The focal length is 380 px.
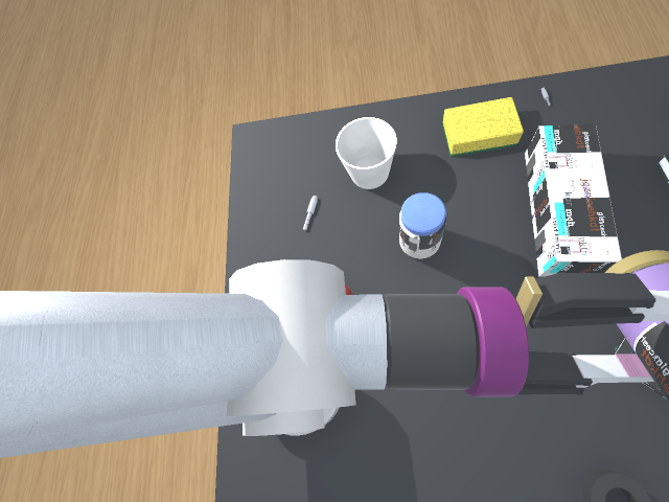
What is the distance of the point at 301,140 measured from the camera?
0.68 m

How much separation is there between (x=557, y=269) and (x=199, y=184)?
142.2 cm

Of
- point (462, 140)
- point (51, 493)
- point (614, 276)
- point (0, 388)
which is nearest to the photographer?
point (0, 388)

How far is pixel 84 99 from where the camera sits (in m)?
1.88

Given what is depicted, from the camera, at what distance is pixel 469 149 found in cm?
60.0

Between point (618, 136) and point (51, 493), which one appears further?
point (51, 493)

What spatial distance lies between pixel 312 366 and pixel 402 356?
61 millimetres

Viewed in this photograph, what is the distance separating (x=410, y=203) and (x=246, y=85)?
1.52m

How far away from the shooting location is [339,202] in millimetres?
621

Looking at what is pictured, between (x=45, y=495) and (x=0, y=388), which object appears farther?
(x=45, y=495)

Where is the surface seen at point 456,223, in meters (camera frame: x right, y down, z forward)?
(0.183, -0.042, 0.577)

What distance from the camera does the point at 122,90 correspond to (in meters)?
1.86

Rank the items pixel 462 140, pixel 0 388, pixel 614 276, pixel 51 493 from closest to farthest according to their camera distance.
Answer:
pixel 0 388 → pixel 614 276 → pixel 462 140 → pixel 51 493

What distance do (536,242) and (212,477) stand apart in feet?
3.88

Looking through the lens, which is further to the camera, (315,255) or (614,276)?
(315,255)

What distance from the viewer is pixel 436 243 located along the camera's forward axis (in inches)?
20.44

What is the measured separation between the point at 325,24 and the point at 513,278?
169.6 centimetres

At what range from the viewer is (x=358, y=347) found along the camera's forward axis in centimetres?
25.7

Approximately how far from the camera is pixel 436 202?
48.5 cm

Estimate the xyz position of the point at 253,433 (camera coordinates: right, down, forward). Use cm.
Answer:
(-8.4, 18.8, 39.6)

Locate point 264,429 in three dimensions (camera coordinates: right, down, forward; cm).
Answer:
(-7.1, 18.1, 39.0)

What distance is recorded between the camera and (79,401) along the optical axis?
17.9cm

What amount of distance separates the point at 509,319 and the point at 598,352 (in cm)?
33.0
